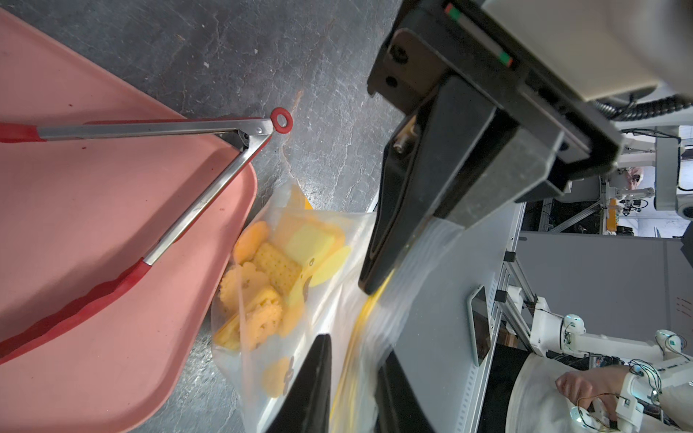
Estimate depth: the cookies at pixel (255, 287). roughly 20.2 centimetres
Where along the depth axis is pixel (210, 287), counting from the camera? roughly 21.9 centimetres
Work out which of pixel (226, 264) and the tray at pixel (91, 225) is closer to the camera. the tray at pixel (91, 225)
What's the distance from my viewpoint to pixel (276, 330)? roughly 19.1 centimetres
What's the distance from my viewpoint to pixel (497, 105)? roughly 8.4 centimetres
I want the depth gap: how far behind pixel (232, 180) is pixel (478, 311)? roughly 32.7 centimetres
